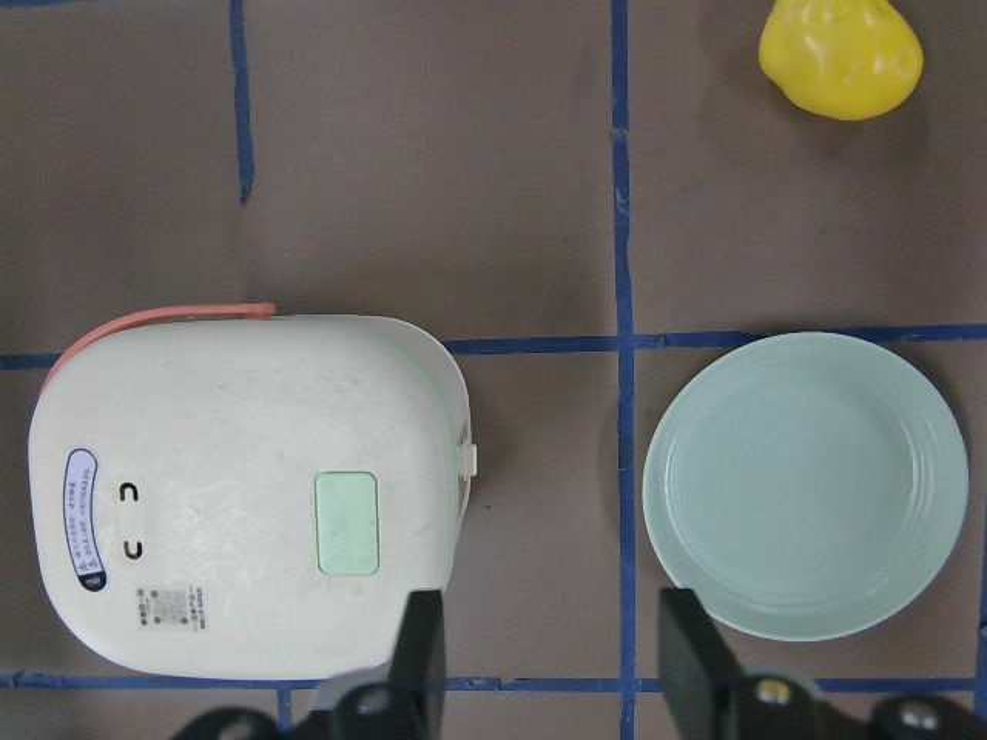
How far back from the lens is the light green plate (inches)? 18.0
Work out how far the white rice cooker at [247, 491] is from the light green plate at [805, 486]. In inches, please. 13.4
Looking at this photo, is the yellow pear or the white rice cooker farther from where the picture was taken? yellow pear
